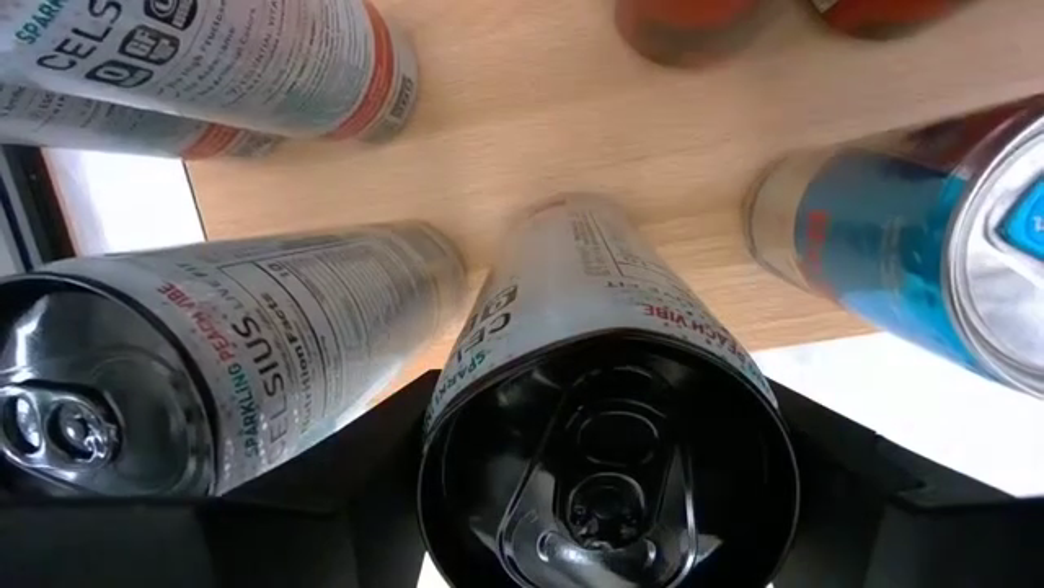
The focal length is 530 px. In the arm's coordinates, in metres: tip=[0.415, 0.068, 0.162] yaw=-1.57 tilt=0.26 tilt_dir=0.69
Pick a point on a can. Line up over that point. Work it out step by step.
Can: at (607, 441)
Going straight down, the gripper lands at: (575, 392)
Error right in the image: about 0.007 m
Error up in the image: about 0.004 m
Image right, in the arm's axes = (cos(yaw), sin(yaw)) = (cos(-1.57), sin(-1.57)) = (0.001, -1.000)
Image up, in the arm's axes = (-sin(yaw), cos(yaw)) = (1.000, 0.001)
Move = error right * image right + error up * image up = 0.007 * (0.001, -1.000) + 0.004 * (1.000, 0.001) = (0.004, -0.007) m
New position = tip + move = (0.415, 0.068) + (0.004, -0.007) = (0.419, 0.061) m
Distance to move = sqrt(0.004^2 + (-0.007)^2) = 0.008 m
Lined up before the move (within 0.02 m)? 0.008 < 0.02, so yes
